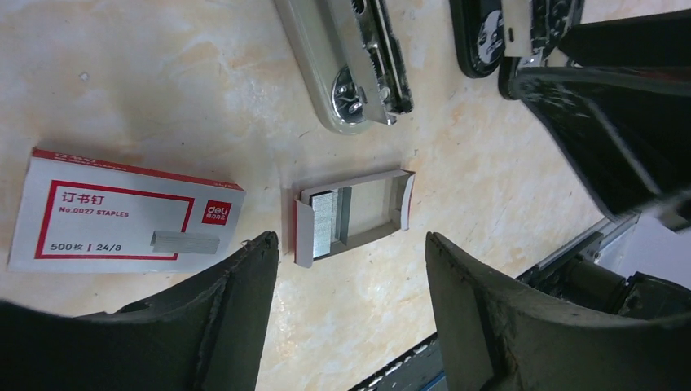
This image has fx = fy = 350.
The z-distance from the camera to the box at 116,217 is 11.8cm.
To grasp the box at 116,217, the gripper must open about 3.9cm.
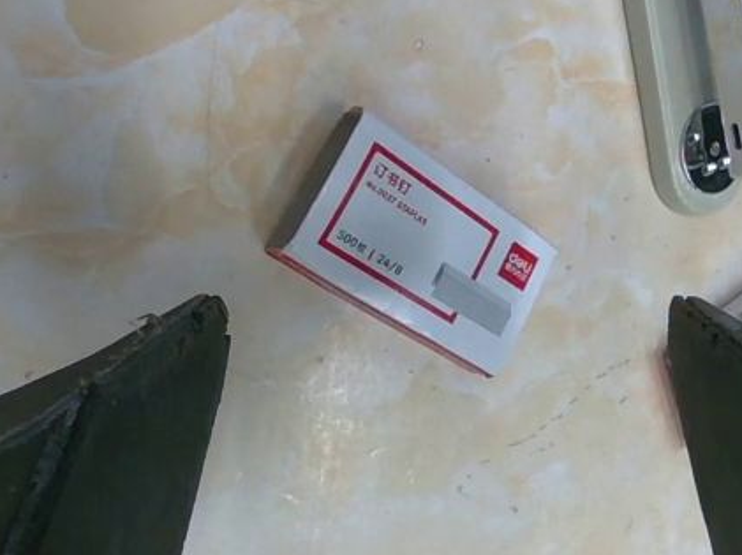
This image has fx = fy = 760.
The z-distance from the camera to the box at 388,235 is 17.8cm.
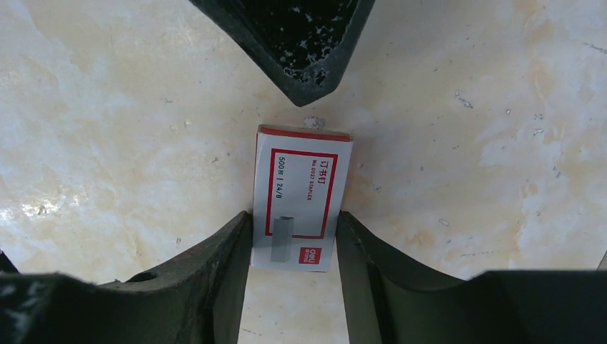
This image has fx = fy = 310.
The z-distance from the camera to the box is 12.5cm.
